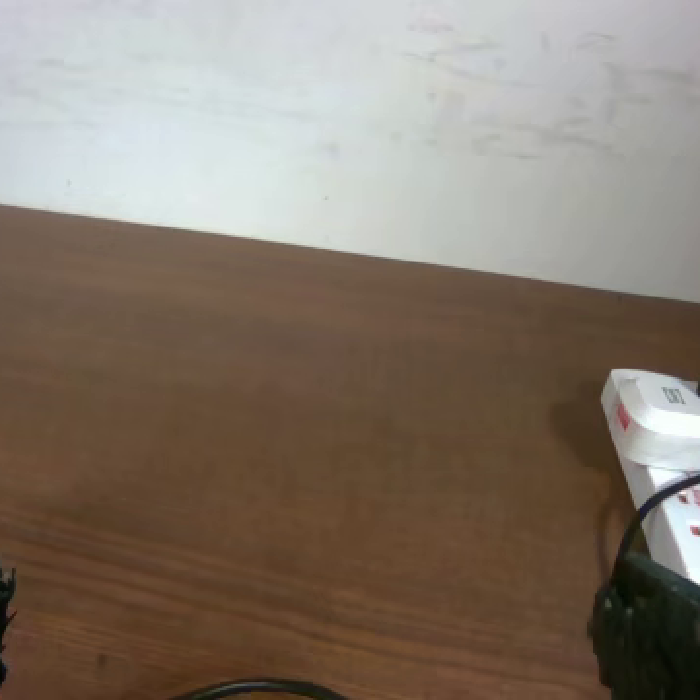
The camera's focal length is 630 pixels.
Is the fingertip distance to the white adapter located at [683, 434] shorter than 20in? Yes
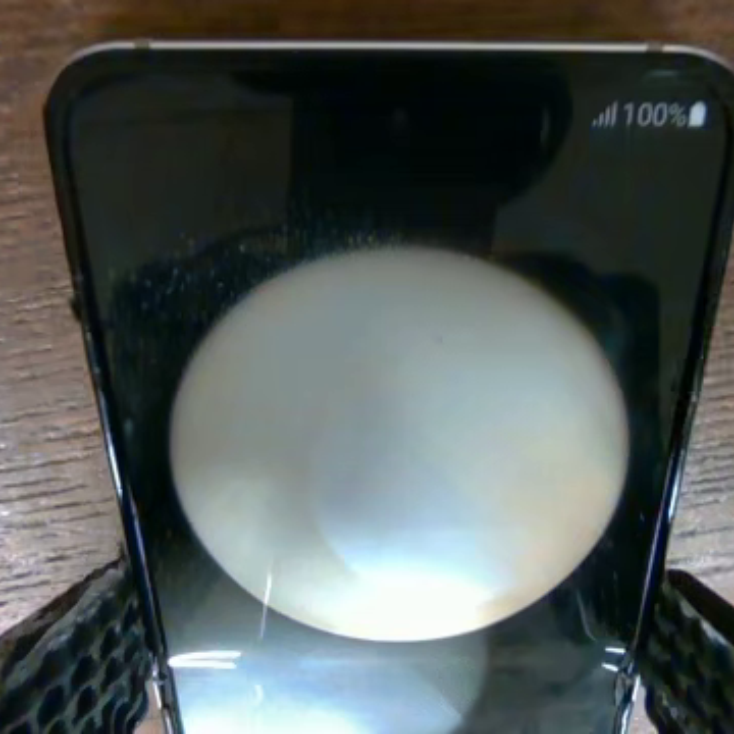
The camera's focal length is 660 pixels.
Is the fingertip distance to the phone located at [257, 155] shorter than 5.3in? Yes
